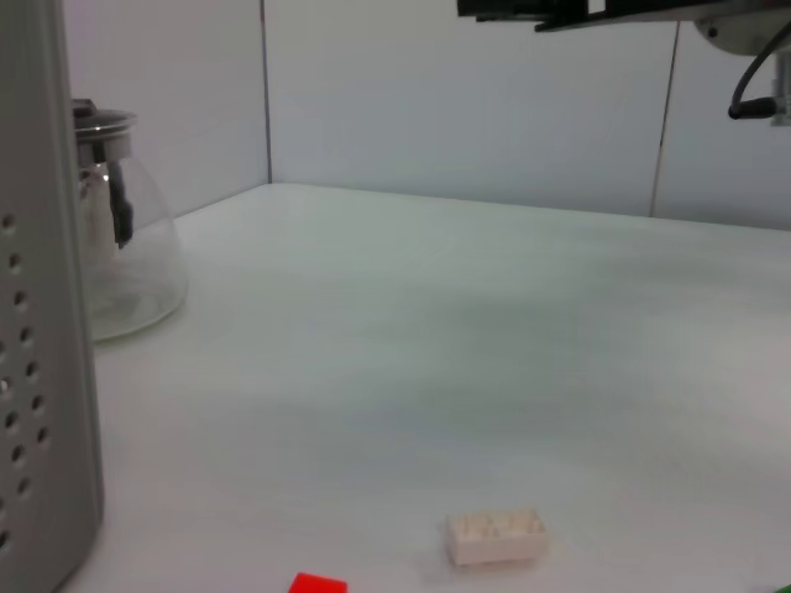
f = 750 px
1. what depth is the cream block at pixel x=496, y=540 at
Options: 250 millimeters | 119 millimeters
250 millimeters
